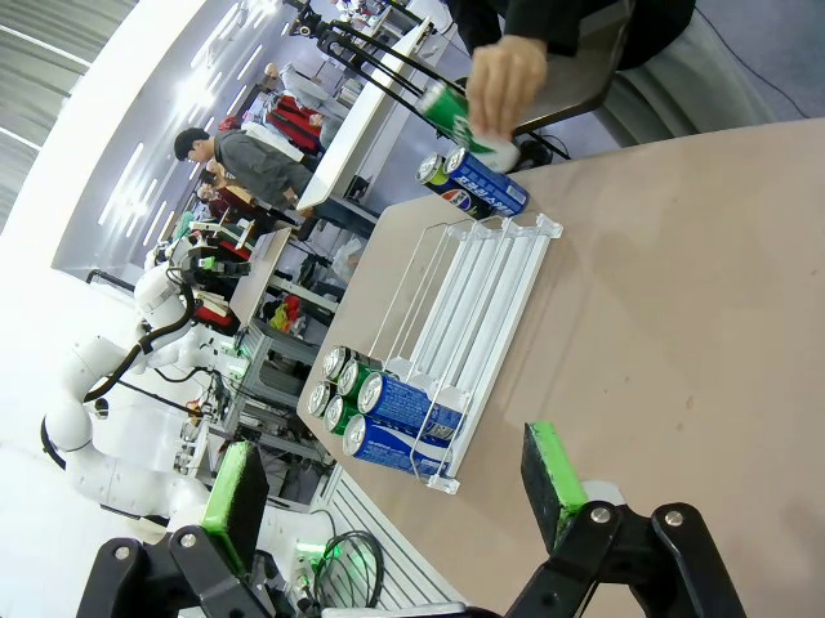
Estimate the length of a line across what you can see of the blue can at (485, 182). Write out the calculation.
True size ≈ 14.0 cm
Edge pixels: (447, 156), (523, 209)
Size in pixels = √((523 - 447)² + (209 - 156)²) = 93 px
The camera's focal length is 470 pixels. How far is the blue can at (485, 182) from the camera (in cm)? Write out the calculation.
Distance = focal length · true size / size in pixels = 470 · 14.0 / 93 = 70.8 cm
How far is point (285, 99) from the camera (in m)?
4.025
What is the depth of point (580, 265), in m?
0.540
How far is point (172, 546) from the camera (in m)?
0.082
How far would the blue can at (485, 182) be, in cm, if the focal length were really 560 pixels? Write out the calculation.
Distance = focal length · true size / size in pixels = 560 · 14.0 / 93 = 84.3 cm
